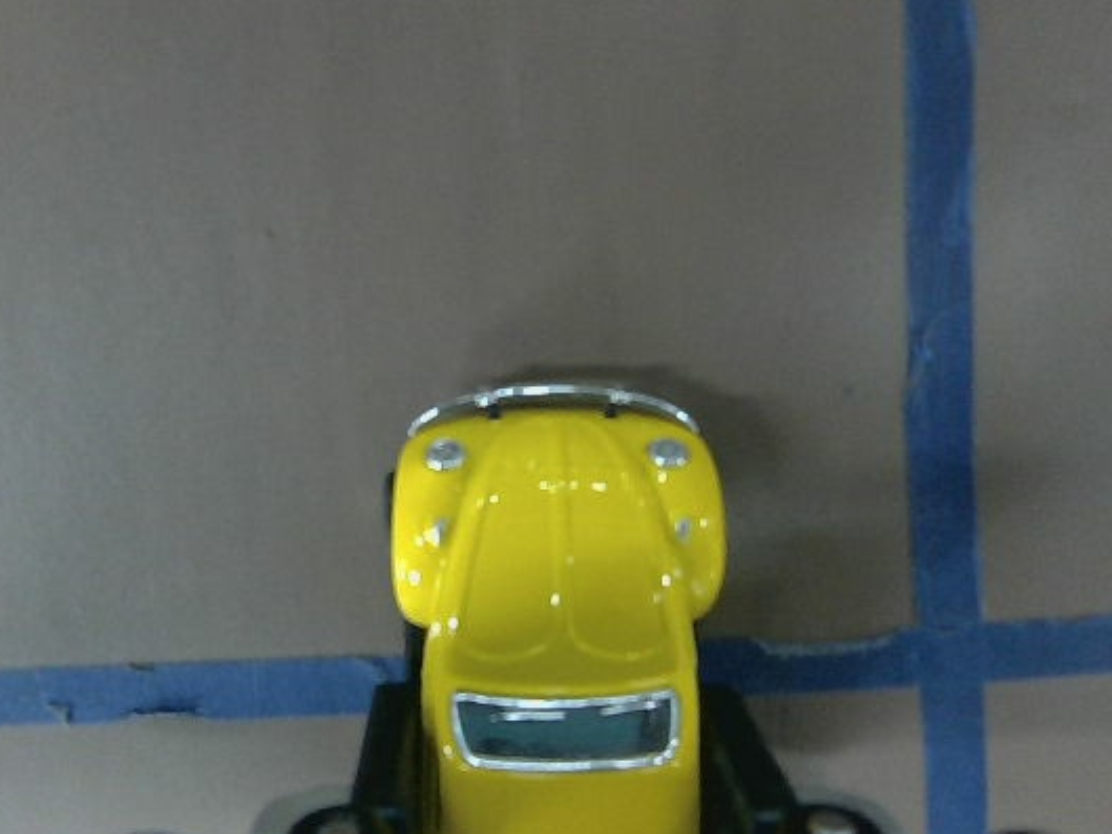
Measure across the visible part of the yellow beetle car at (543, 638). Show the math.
True size ≈ 3.5 cm
Opposite edges: (423, 638), (692, 638)
Size in the image = 692 - 423 = 269 px
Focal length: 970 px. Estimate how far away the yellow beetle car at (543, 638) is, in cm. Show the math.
Distance = focal length * true size / size in the image = 970 * 3.5 / 269 = 12.6 cm
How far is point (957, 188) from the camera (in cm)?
15.2
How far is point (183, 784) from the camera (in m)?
0.170
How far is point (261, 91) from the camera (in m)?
0.153
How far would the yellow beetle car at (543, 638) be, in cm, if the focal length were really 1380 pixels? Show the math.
Distance = focal length * true size / size in the image = 1380 * 3.5 / 269 = 18.0 cm
